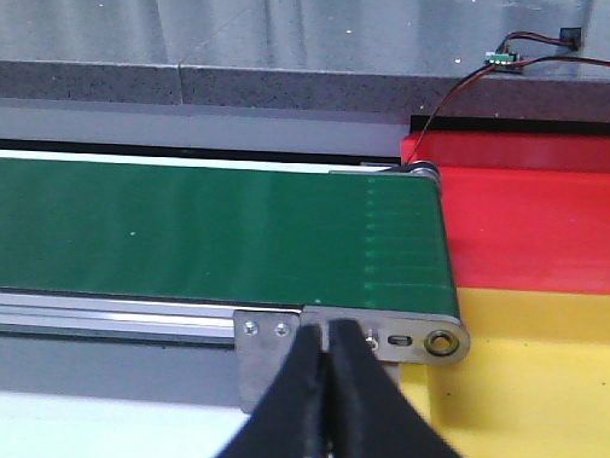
Is point (492, 67) more than 700 millimetres from where the picture was taken? Answer yes or no.
No
Depth of point (154, 141) from the viewer? Measure in mm. Answer in a sentence.
Its depth is about 625 millimetres.
Point (388, 406) and point (32, 227): how much farther off is the second one? Measure in mm. Tell me briefly.
278 millimetres.
